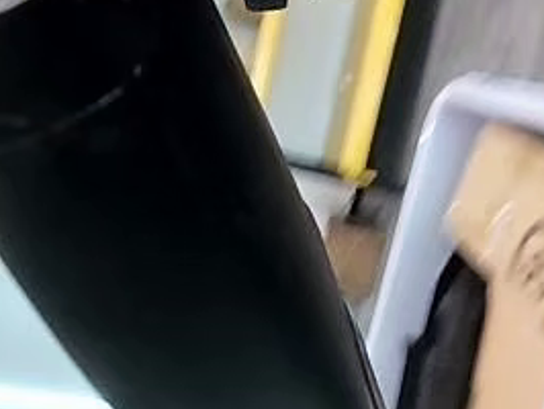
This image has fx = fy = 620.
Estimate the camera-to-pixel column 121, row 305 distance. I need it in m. 0.062 m
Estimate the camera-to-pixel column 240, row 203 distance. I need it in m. 0.060 m
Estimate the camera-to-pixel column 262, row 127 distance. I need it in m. 0.063 m
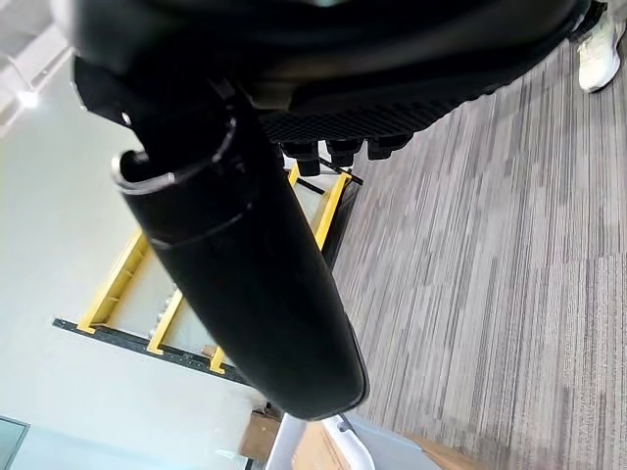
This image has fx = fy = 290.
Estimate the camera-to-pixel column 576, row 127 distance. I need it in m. 0.823 m
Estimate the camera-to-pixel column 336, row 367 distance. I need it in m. 0.080 m
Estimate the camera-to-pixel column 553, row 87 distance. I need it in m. 0.967 m
